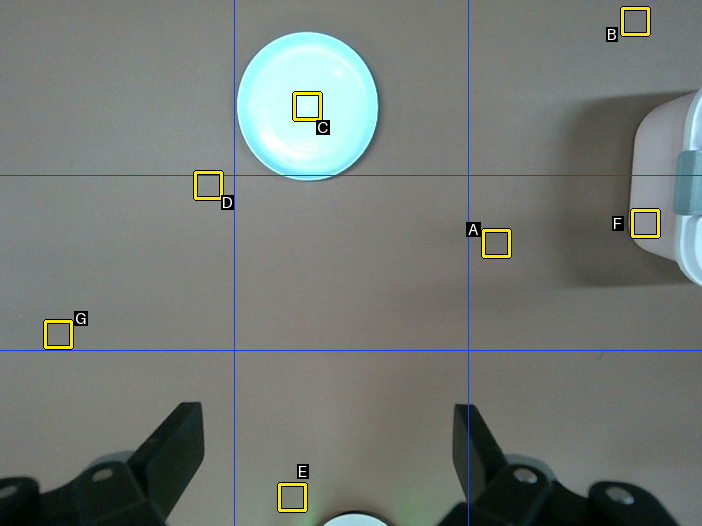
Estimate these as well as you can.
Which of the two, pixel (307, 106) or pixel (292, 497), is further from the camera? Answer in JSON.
{"answer": "pixel (292, 497)"}
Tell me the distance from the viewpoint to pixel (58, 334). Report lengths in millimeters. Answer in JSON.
{"answer_mm": 650}
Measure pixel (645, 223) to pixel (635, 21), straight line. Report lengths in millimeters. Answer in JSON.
{"answer_mm": 254}
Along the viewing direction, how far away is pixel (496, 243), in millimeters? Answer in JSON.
{"answer_mm": 595}
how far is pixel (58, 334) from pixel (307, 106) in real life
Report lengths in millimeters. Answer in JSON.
{"answer_mm": 515}
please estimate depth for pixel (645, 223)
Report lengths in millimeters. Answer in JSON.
{"answer_mm": 529}
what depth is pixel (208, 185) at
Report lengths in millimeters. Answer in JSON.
{"answer_mm": 595}
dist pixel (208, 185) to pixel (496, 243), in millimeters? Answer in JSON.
{"answer_mm": 411}
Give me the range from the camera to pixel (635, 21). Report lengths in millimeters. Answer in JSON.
{"answer_mm": 531}
